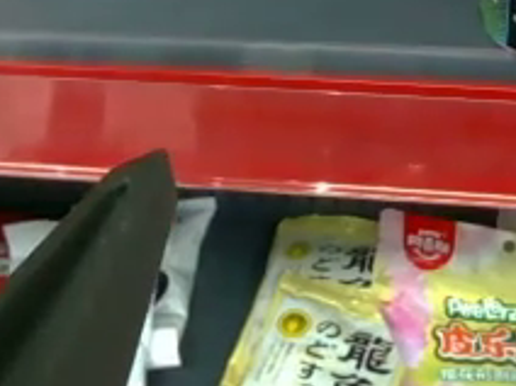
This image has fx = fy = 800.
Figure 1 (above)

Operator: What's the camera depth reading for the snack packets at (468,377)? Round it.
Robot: About 51cm.
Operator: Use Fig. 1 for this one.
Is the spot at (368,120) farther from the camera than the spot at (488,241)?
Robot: No.
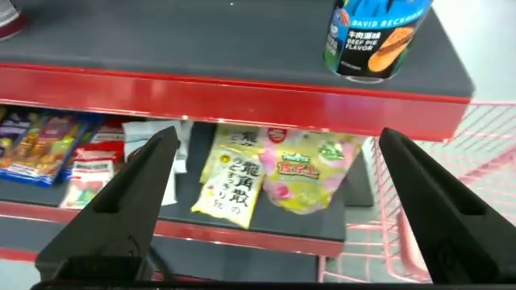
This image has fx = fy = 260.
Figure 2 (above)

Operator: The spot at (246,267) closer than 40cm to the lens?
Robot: No.
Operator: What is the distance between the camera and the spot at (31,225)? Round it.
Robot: About 98cm.
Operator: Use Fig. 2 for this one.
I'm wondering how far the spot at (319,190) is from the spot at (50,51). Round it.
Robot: About 44cm.
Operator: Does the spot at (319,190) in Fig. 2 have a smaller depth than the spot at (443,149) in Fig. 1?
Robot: No.
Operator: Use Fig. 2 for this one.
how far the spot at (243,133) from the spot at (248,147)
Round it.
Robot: About 5cm.
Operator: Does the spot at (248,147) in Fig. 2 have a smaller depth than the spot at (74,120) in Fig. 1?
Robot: No.
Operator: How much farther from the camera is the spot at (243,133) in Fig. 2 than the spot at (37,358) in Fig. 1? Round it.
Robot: 59cm.
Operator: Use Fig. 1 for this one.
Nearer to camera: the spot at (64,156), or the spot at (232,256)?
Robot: The spot at (64,156).
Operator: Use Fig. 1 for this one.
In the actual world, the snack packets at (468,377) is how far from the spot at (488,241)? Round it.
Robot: About 10cm.
